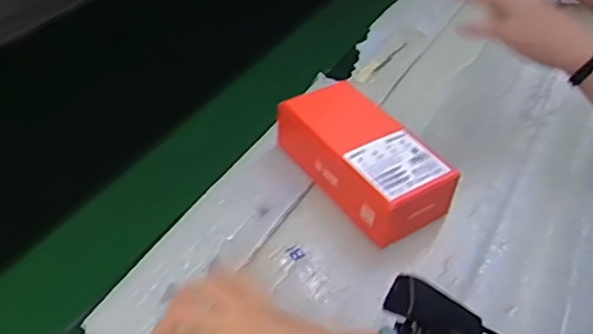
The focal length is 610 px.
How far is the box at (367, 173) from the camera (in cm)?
63.9
